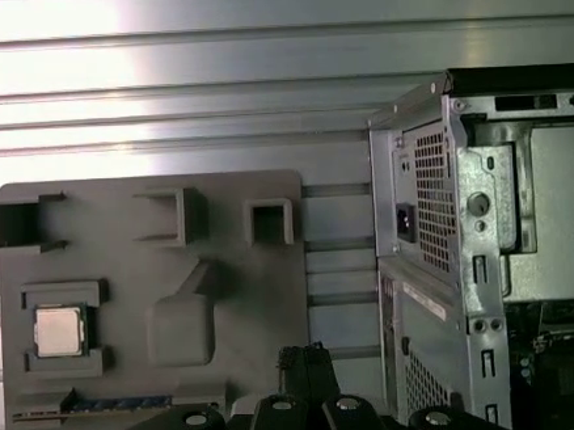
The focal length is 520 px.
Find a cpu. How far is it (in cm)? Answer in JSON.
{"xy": [58, 329], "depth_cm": 35.4}
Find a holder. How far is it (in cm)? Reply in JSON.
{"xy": [119, 236], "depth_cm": 37.1}
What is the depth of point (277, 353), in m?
0.371
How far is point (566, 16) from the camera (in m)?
0.394
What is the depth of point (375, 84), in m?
0.387
